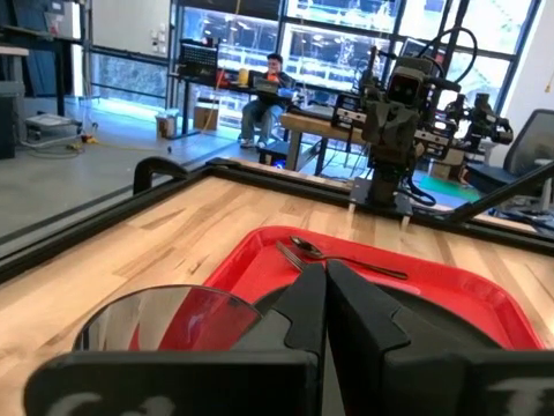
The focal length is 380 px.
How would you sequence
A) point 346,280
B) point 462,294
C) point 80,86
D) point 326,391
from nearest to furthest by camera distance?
1. point 346,280
2. point 326,391
3. point 462,294
4. point 80,86

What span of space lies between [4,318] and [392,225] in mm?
624

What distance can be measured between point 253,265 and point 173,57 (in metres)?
4.91

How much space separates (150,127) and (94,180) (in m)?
2.13

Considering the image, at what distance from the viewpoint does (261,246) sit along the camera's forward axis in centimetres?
54.2

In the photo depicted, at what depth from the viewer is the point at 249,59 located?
4.56 metres

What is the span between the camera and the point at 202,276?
45.3 cm

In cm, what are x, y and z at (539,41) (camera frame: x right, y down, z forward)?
(265.2, -168.5, 367.6)

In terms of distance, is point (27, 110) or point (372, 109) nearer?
point (372, 109)

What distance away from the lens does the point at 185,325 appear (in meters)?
0.23

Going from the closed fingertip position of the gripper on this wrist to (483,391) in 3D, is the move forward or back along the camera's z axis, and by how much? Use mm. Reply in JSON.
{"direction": "back", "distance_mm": 74}

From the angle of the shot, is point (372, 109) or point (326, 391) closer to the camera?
point (326, 391)

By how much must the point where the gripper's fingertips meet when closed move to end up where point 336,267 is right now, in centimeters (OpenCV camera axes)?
(0.3, -0.4, -0.8)

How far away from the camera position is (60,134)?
388.8 cm

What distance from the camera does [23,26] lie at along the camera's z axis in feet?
13.24

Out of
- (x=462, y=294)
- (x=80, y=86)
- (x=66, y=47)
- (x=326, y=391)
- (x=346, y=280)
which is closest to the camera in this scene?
(x=346, y=280)

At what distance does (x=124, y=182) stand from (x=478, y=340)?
10.318 feet

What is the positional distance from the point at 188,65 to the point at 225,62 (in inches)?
17.55

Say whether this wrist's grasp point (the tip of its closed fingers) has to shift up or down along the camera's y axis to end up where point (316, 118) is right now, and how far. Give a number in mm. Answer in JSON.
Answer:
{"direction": "up", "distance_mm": 564}

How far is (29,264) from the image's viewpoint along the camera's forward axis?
0.41 m

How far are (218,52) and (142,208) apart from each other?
4281mm

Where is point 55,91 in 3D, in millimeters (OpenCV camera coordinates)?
(-2504, -1314, 4299)

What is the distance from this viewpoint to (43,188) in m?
2.76

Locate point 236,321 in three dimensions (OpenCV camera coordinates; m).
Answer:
(-0.024, 0.066, 0.217)

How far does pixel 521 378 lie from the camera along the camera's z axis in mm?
35

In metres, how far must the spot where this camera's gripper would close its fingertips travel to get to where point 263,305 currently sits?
0.26

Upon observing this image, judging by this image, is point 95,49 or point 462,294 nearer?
point 462,294
